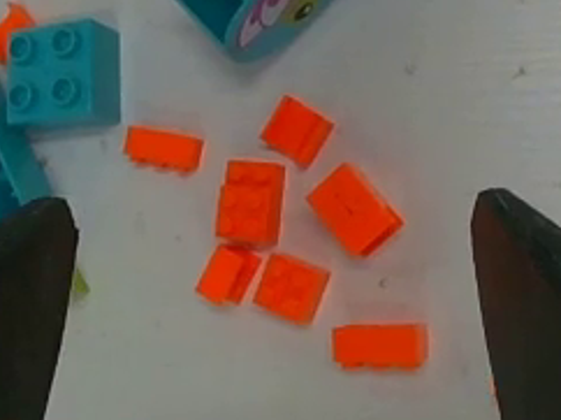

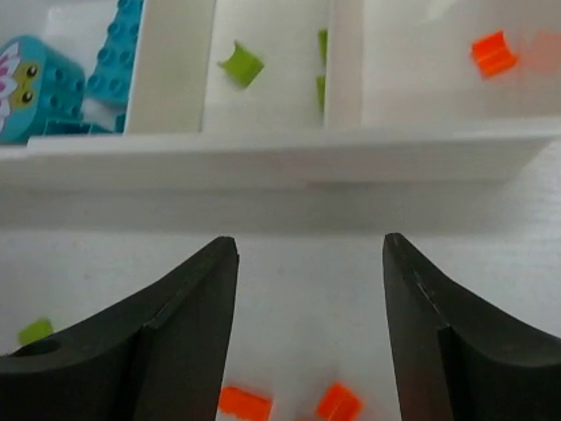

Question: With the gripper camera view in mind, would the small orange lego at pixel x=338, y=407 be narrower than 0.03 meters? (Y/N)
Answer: Y

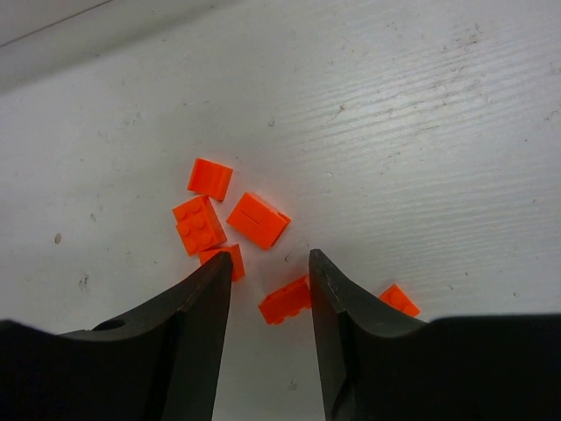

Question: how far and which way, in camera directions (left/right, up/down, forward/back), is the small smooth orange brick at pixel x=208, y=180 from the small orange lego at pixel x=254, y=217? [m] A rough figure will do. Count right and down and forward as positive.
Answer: [-0.02, -0.02, 0.01]

